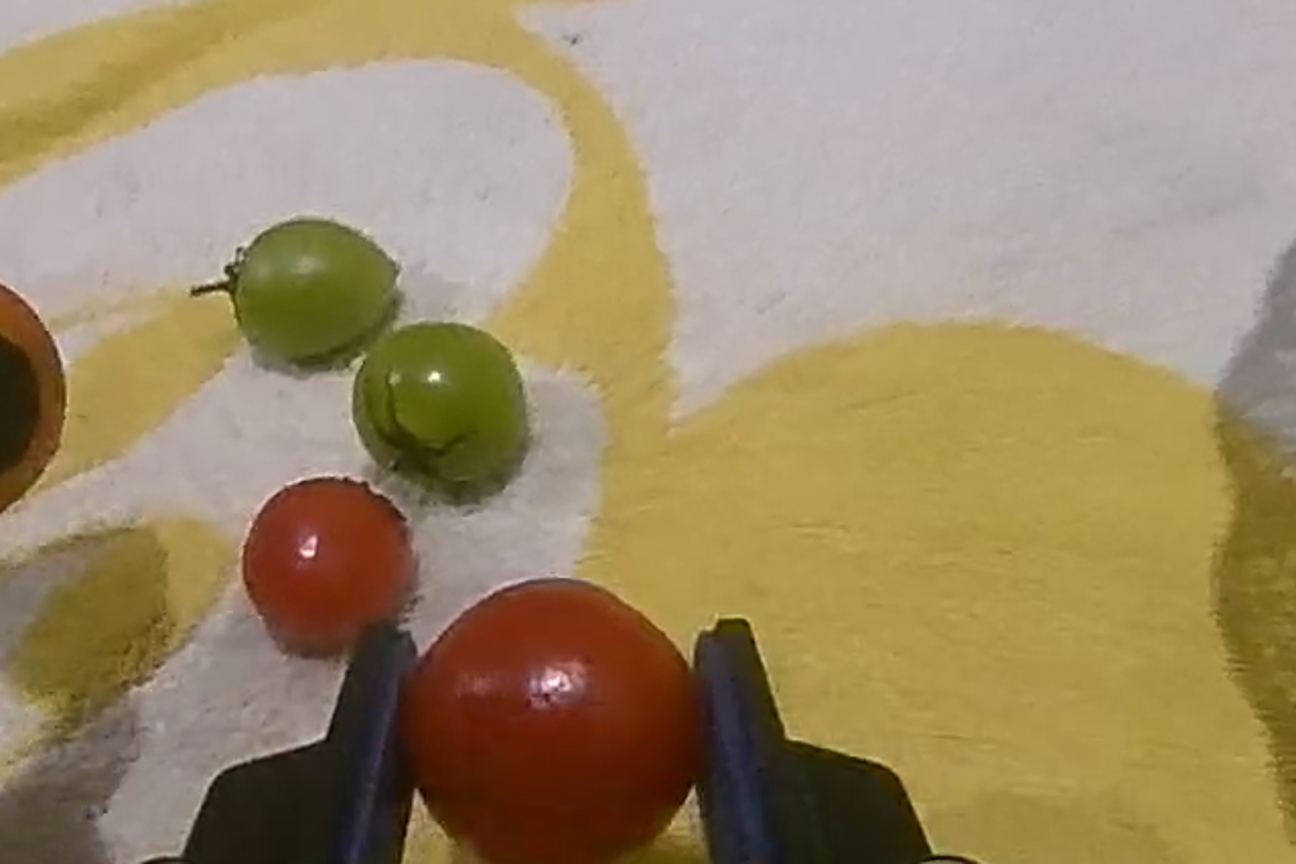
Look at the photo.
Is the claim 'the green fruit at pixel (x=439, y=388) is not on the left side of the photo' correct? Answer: no
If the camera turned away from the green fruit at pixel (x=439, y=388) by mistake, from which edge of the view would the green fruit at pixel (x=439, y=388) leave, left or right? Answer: left
